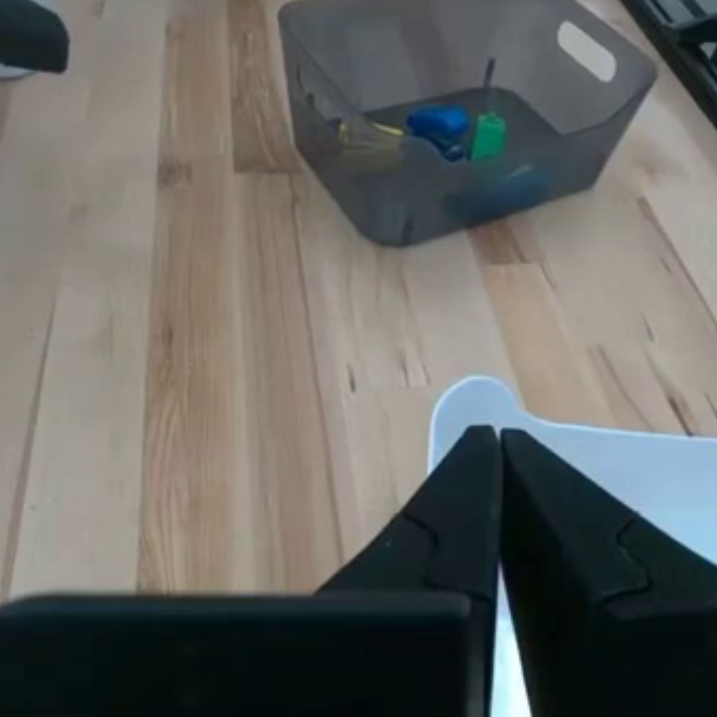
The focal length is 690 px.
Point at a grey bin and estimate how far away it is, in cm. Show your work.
Position in the image: (392, 47)
Opposite edges: (295, 130), (651, 83)
Size in pixels = sqrt((651 - 295)**2 + (130 - 83)**2) = 359 px
Actual size ~ 21.5 cm
Distance from the camera = focal length * actual size / size in pixels = 690 * 21.5 / 359 = 41.3 cm
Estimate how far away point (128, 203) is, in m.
0.39
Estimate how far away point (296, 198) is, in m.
0.41
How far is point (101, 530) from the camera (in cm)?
27.1
